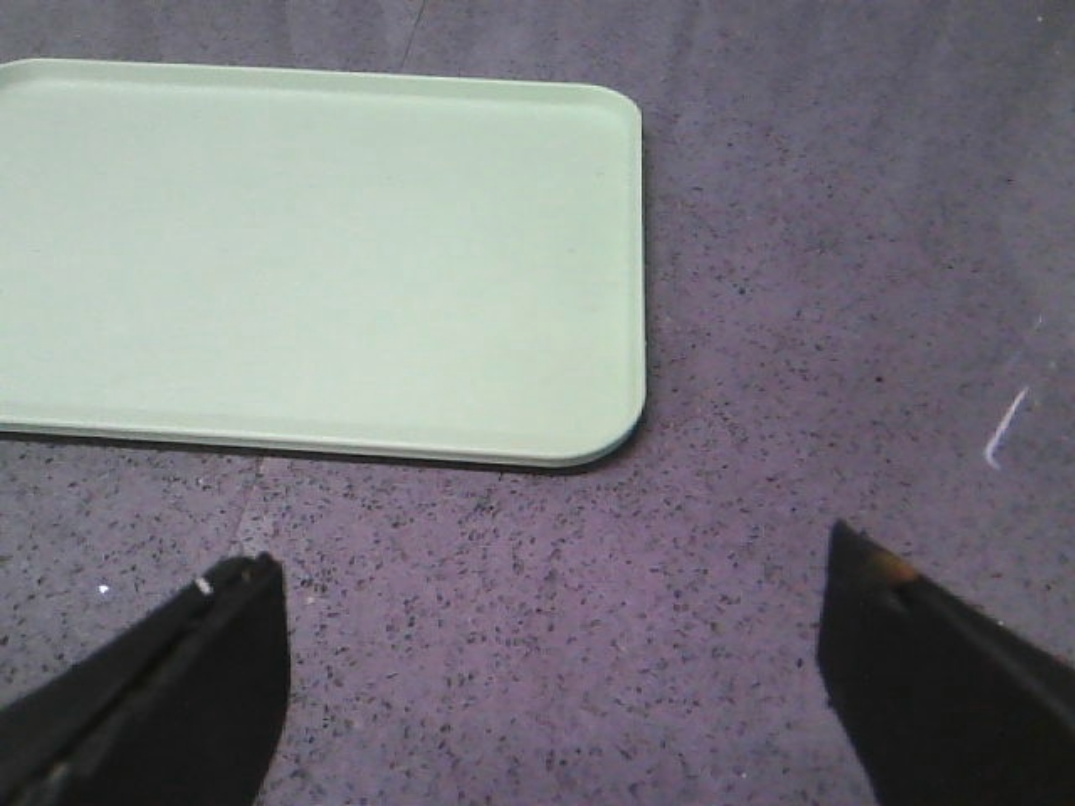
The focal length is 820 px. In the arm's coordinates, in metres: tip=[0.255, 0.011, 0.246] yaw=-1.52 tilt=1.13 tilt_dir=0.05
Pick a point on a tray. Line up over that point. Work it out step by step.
Tray: at (266, 259)
Where the gripper would land: below the image
Offset right in the image ≈ -0.126 m
Offset up in the image ≈ 0.248 m
Image right, in the arm's axes = (cos(yaw), sin(yaw)) = (cos(-1.52), sin(-1.52)) = (0.051, -0.999)
Image up, in the arm's axes = (-sin(yaw), cos(yaw)) = (0.999, 0.051)
Move = offset right * image right + offset up * image up = -0.126 * (0.051, -0.999) + 0.248 * (0.999, 0.051) = (0.241, 0.139) m
Goal = tip + move = (0.255, 0.011) + (0.241, 0.139) = (0.496, 0.150) m
Distance to move = sqrt(0.241^2 + 0.139^2) = 0.278 m
Lined up before moving (within 0.02 m)? 0.278 >= 0.02, so no
